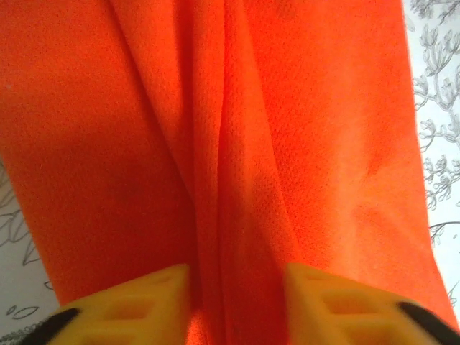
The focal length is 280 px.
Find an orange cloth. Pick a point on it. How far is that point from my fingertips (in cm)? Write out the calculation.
Where the fingertips would meet: at (237, 275), depth ≈ 9.4 cm
Orange cloth: at (232, 138), depth ≈ 9.0 cm
Ahead = object depth - fingertip depth = 9.0 - 9.4 = -0.4 cm
Right of the fingertips ≈ -0.2 cm
Down from the fingertips ≈ -4.5 cm
Total distance = √(ahead² + right² + down²) = √((-0.4)² + (-0.2)² + (-4.5)²) = 4.5 cm
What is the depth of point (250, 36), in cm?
9.8
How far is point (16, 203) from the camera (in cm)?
7.8
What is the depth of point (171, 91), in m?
0.088
